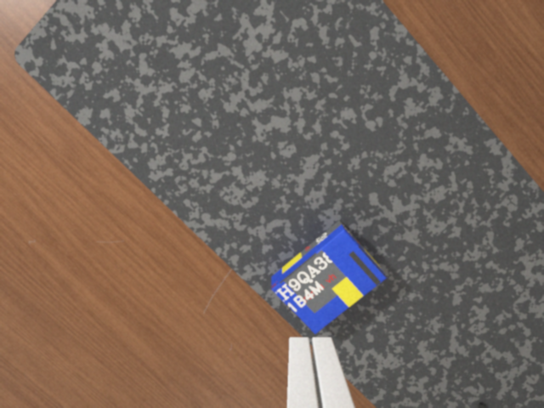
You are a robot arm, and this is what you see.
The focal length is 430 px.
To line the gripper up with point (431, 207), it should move 4 inches right and 0 inches up.
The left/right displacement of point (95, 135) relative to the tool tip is 6 inches left.
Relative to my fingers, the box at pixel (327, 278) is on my right.
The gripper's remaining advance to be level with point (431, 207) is 8 inches.
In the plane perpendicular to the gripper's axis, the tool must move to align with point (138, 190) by 4 inches left and 1 inch up.
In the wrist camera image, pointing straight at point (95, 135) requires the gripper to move up.
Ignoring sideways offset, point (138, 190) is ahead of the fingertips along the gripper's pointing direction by 8 inches.
